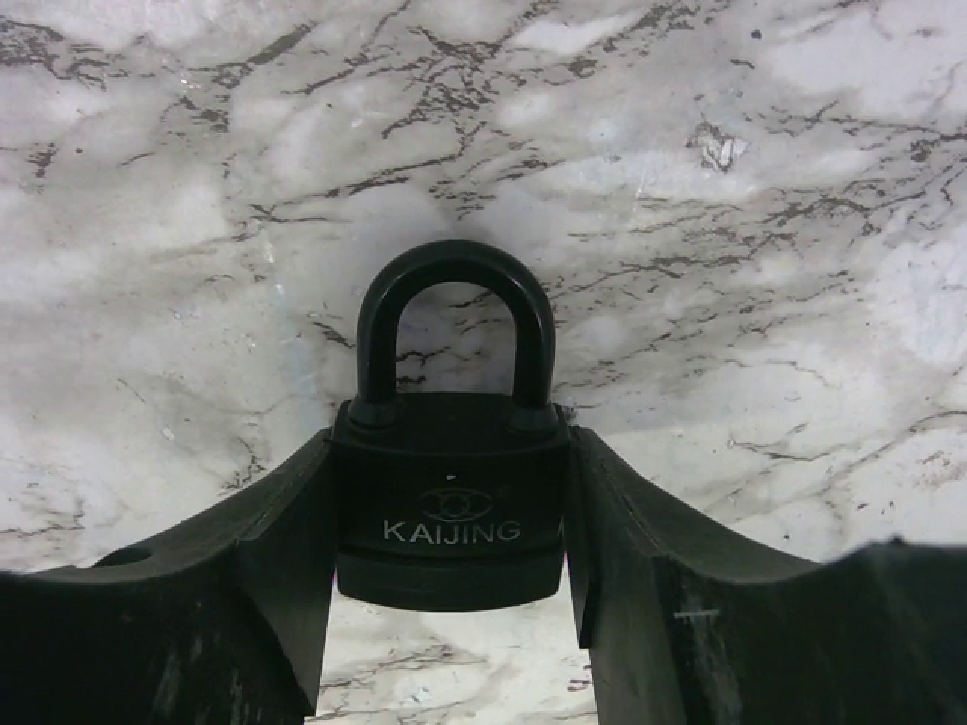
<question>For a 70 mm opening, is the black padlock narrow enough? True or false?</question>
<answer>true</answer>
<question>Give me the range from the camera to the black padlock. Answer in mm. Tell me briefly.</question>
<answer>Depth: 127 mm.</answer>
